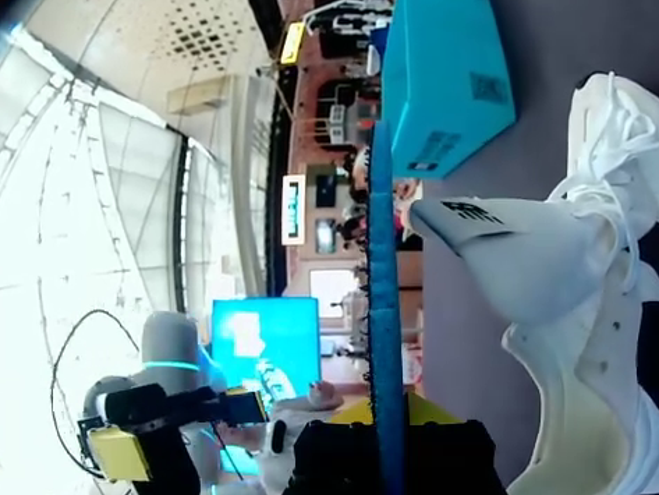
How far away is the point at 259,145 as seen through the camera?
21.721 ft

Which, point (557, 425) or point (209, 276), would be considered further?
point (209, 276)

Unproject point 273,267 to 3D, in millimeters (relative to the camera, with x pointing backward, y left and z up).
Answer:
(-6542, 1263, -412)

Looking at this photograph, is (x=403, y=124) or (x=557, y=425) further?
(x=403, y=124)

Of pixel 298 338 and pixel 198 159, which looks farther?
pixel 198 159

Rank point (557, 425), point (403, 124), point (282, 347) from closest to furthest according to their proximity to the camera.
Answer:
1. point (557, 425)
2. point (403, 124)
3. point (282, 347)

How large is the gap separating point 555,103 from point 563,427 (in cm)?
29.3

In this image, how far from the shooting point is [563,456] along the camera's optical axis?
0.311 ft

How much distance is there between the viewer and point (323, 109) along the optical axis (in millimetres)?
6418

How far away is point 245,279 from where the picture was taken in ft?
19.57

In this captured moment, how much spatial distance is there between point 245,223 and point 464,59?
6065 millimetres

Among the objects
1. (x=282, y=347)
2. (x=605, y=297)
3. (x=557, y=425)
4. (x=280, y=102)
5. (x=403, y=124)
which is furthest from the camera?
(x=280, y=102)

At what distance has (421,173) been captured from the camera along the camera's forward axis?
0.60 m

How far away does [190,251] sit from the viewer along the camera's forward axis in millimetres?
5881

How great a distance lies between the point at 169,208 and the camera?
531.2 centimetres

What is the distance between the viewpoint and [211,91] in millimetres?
5422

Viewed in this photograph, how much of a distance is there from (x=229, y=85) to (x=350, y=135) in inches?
121.97

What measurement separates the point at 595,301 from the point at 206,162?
6.66 m

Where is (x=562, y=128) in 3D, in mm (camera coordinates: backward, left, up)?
(-203, -214, 128)

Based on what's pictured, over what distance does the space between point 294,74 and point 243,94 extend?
5.144 feet

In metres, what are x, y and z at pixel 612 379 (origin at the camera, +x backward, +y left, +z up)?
(-0.061, -0.102, -0.047)

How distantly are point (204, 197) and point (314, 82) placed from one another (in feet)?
11.68

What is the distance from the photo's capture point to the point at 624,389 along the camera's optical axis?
0.186ft
